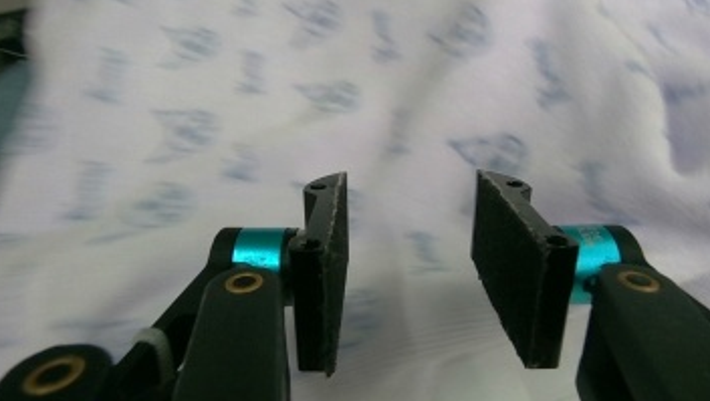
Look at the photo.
Give the depth of the surface at column 351, row 115 relative to the camera. Give it in centimetres. Don't use digits.
Eighteen centimetres
I need to know which is nearer the camera, the surface at column 279, row 59 or the surface at column 214, row 204.
The surface at column 214, row 204
The surface at column 323, row 367 or the surface at column 319, row 57, which one's closer?
The surface at column 323, row 367
How far does the camera sit from the surface at column 682, row 85 (centimetres)? Don't use digits.
Seventeen centimetres
